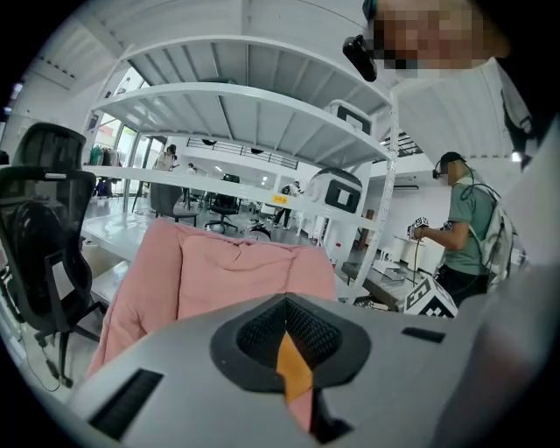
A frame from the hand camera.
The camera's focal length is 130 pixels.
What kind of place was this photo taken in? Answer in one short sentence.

It is a large indoor workspace with white metal shelving, office chairs and several people.

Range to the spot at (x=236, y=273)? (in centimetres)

roughly 38.6 cm

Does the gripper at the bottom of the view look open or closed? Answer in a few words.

It's hard to tell from here.

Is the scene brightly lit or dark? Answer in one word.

Bright

